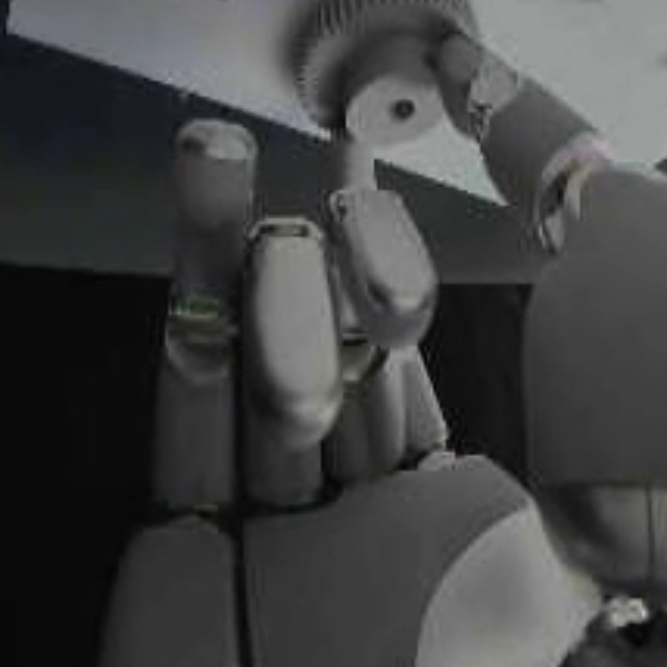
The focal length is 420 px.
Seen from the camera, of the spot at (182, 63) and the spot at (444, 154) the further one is the spot at (444, 154).
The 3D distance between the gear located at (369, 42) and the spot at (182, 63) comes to 5.8 centimetres.
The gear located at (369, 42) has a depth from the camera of 9.9 centimetres.
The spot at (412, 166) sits 19.9 centimetres from the camera.
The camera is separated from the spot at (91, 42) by 9.9 centimetres.
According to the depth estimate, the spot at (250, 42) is 11.2 centimetres from the camera.
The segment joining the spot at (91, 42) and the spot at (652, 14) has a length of 19.6 centimetres.
